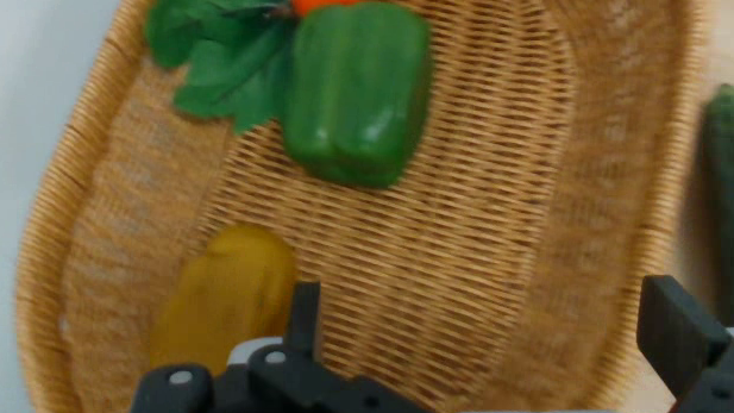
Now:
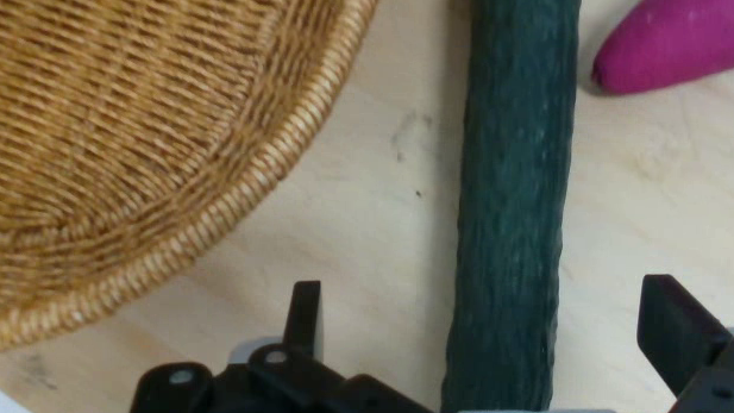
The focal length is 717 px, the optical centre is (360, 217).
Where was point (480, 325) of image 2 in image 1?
out of view
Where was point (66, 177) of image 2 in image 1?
hidden
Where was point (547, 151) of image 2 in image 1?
out of view
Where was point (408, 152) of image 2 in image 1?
hidden
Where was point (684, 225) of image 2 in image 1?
out of view
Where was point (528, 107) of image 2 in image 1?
out of view
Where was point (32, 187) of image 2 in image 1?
hidden
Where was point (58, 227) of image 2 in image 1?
out of view
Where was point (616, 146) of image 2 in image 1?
out of view
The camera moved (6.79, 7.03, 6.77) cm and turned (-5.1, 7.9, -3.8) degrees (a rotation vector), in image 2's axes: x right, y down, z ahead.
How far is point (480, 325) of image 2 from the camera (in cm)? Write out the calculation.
Match in image 1: out of view, so can't triangulate
Depth ≈ 23.5 cm
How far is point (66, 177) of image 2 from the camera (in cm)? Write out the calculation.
Match in image 1: hidden, so can't triangulate
Depth ≈ 27.3 cm
